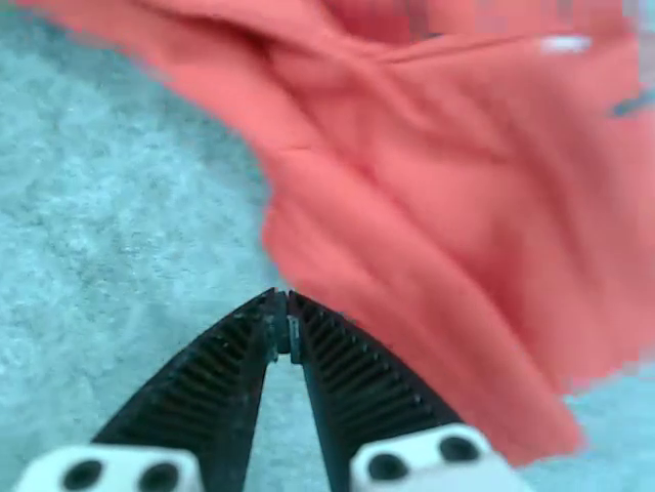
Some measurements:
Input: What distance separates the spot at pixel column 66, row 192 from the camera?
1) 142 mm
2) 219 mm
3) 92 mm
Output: 1
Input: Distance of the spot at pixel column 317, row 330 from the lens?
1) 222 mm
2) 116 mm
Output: 2
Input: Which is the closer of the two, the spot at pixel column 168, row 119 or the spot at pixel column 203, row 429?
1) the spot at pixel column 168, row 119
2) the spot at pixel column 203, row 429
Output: 2
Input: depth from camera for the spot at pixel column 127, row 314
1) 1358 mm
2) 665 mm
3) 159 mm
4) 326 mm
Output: 3
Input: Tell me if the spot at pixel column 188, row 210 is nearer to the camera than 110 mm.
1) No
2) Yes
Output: 1
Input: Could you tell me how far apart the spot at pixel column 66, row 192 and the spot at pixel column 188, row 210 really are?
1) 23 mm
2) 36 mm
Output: 2
